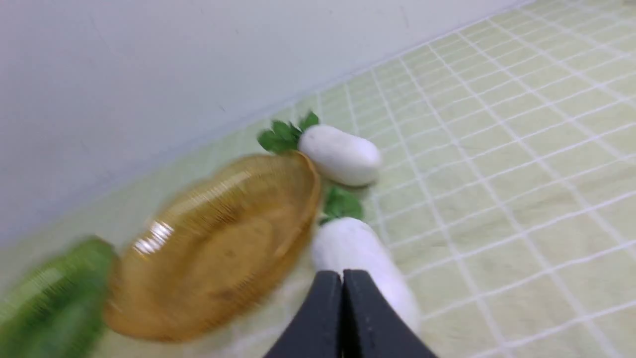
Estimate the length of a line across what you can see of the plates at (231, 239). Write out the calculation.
Real span ≈ 24.2 cm
Edge pixels: (104, 317), (320, 187)
Span in the image = √((320 − 104)² + (317 − 187)²) = 252 px
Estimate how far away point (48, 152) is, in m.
0.826
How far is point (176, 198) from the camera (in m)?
0.553
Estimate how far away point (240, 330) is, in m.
0.385
